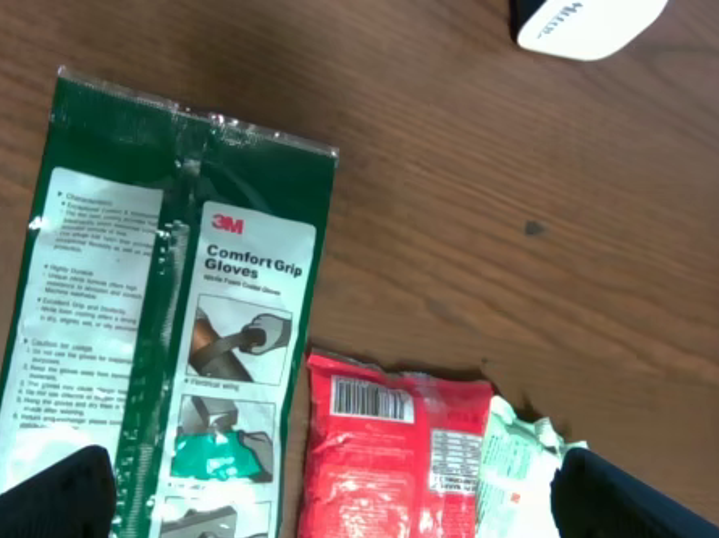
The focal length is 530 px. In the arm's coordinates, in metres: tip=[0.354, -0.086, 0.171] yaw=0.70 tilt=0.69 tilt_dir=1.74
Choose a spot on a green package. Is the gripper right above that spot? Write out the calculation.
Green package: pixel (181, 207)
Where the gripper would land: (191, 405)
Gap right in the picture: about -0.008 m
Gap up in the picture: about 0.094 m
Picture right, in the arm's axes = (cos(yaw), sin(yaw)) = (cos(0.70), sin(0.70)) = (0.765, 0.644)
Picture up, in the arm's axes = (-sin(yaw), cos(yaw)) = (-0.644, 0.765)
Move = gap right * picture right + gap up * picture up = -0.008 * (0.765, 0.644) + 0.094 * (-0.644, 0.765) = (-0.067, 0.067) m
Goal = tip + move = (0.354, -0.086) + (-0.067, 0.067) = (0.287, -0.019) m
Length of the move = sqrt((-0.067)^2 + 0.067^2) = 0.095 m
Lined up (within 0.02 m)? 0.095 >= 0.02, so no
